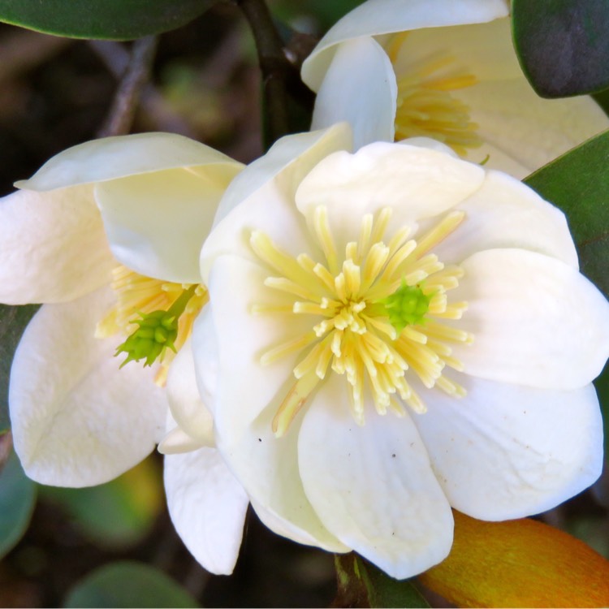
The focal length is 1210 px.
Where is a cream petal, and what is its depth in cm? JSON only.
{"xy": [256, 395], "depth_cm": 18.7}
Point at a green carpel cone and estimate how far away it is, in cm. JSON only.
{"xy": [155, 332], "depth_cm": 19.0}
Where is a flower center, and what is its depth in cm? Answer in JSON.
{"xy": [367, 314], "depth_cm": 19.8}
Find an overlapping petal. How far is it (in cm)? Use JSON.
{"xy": [373, 482], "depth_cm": 19.5}
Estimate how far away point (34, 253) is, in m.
0.20
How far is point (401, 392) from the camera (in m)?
0.19
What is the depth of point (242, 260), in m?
0.18
